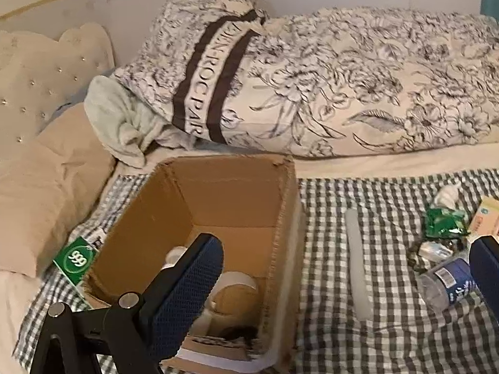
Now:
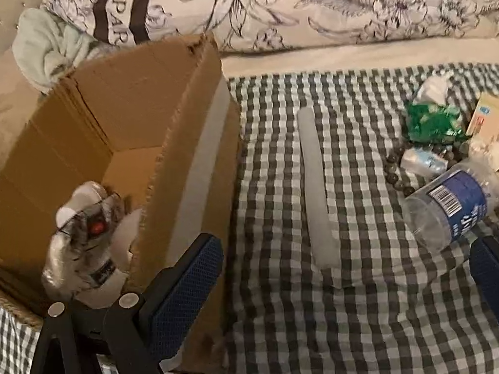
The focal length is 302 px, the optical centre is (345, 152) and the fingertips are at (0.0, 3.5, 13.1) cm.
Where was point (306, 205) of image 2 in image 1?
[350, 279]
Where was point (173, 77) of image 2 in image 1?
[257, 181]
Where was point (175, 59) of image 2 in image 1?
[260, 169]
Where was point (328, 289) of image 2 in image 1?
[363, 334]
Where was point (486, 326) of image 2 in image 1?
[472, 362]
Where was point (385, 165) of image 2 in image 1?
[407, 253]
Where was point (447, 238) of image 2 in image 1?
[446, 303]
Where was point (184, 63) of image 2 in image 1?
[267, 172]
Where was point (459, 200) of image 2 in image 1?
[454, 277]
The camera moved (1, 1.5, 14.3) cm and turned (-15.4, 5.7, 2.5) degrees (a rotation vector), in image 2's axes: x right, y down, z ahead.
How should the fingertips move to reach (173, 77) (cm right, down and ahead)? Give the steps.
Same point in image 1: (257, 181)
Lens distortion: too large to triangulate
Depth ≈ 27.7 cm
Right of the camera ≈ -18.4 cm
Down from the camera ≈ -8.0 cm
From the fingertips = (right, down, depth) - fingertips = (-18.4, -8.0, 27.7) - (0.0, 3.5, 13.1) = (-18.4, -11.5, 14.6) cm
Between the fingers? no
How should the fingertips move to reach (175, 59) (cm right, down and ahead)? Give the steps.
Same point in image 1: (260, 169)
Lens distortion: too large to triangulate
Depth ≈ 26.1 cm
Right of the camera ≈ -17.3 cm
Down from the camera ≈ -9.5 cm
From the fingertips = (right, down, depth) - fingertips = (-17.3, -9.5, 26.1) - (0.0, 3.5, 13.1) = (-17.3, -13.0, 13.0) cm
Between the fingers? no
